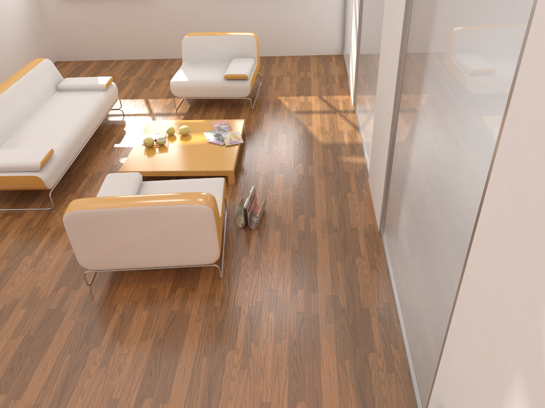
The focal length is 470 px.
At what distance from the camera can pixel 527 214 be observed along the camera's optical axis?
1180 millimetres

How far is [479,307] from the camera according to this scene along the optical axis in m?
1.50

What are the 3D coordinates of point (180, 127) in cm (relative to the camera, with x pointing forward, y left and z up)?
(475, 93, 77)

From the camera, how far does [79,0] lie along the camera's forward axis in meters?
6.56

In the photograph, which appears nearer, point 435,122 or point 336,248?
point 435,122

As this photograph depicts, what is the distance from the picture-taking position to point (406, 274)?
2651 mm

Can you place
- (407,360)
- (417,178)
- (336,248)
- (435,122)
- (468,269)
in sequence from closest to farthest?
(468,269), (435,122), (417,178), (407,360), (336,248)

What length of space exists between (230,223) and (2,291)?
1630 millimetres

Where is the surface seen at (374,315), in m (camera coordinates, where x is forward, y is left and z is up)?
(2.88, -0.62, -0.68)

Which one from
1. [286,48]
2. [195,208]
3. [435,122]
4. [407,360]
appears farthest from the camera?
[286,48]

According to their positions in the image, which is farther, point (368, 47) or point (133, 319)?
point (368, 47)

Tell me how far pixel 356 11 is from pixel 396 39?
92.0 inches

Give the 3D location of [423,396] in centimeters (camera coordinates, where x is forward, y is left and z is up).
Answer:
(228, -73, -93)

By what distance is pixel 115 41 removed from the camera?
6871 millimetres

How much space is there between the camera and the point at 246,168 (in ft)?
14.3

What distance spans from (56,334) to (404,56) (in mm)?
2641

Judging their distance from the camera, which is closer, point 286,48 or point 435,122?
point 435,122

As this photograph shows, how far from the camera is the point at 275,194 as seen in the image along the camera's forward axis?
3978 millimetres

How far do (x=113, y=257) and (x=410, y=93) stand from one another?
80.1 inches

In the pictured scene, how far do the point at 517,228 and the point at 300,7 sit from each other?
5.92 meters

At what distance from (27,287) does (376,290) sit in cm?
233

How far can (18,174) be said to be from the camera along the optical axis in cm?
374

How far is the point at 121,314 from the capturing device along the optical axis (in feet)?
9.74
